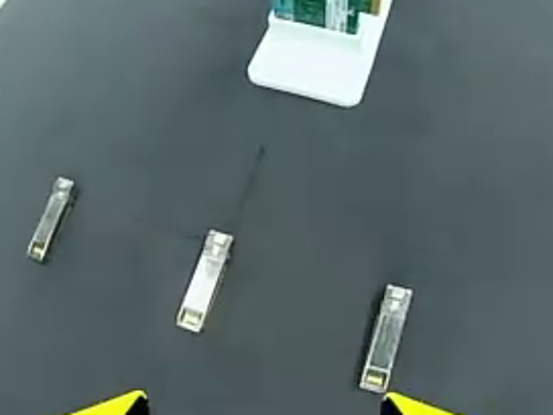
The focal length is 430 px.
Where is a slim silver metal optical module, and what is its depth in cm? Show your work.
Position in the image: (387, 330)
Endpoints: (372, 391), (399, 287)
Span in the image = sqrt((399 - 372)^2 + (391 - 287)^2) = 107 px
Physical span ≈ 5.9 cm
Distance = focal length * physical span / span in the image = 430 * 5.9 / 107 = 23.7 cm
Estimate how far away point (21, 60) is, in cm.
31.7
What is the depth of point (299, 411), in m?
0.216
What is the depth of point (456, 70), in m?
0.278
